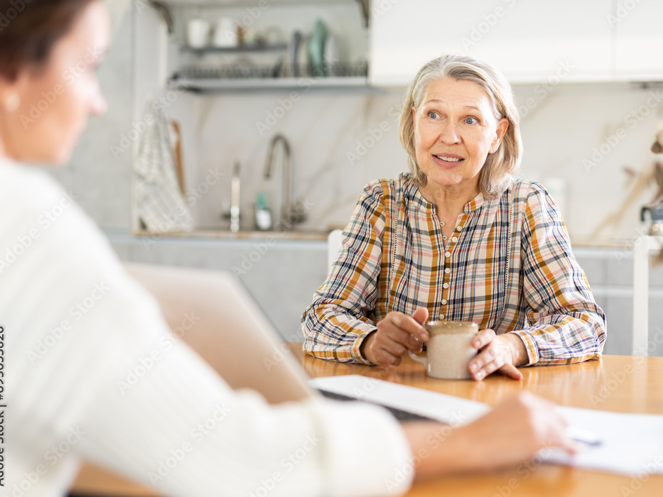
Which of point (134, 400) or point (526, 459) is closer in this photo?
point (134, 400)

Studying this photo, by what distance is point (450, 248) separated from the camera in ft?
4.78

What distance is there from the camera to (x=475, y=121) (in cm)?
141

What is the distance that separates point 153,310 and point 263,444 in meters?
0.11

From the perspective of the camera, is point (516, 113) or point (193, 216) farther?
point (193, 216)

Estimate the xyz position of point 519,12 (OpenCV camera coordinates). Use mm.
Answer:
(798, -1005, 2853)

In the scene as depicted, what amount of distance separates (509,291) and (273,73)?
7.42 feet

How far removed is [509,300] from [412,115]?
488mm

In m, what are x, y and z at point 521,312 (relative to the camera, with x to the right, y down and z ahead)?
(0.40, 0.14, 1.43)

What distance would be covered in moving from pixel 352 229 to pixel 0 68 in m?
1.10

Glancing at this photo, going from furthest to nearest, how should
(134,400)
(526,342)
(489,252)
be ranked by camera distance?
(489,252) → (526,342) → (134,400)

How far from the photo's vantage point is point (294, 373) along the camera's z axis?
0.52 m

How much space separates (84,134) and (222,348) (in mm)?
2887

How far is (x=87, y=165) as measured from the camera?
10.5 ft

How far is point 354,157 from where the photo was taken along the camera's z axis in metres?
3.46

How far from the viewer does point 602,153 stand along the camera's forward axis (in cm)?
317

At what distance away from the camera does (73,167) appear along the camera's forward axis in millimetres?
3196

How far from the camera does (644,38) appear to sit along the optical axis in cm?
274

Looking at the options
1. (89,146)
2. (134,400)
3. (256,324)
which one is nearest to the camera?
(134,400)

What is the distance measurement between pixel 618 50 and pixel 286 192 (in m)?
1.69

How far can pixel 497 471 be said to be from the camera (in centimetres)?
58

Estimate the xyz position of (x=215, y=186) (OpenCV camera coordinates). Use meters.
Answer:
(-0.63, -0.34, 3.65)

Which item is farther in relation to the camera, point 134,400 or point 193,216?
point 193,216
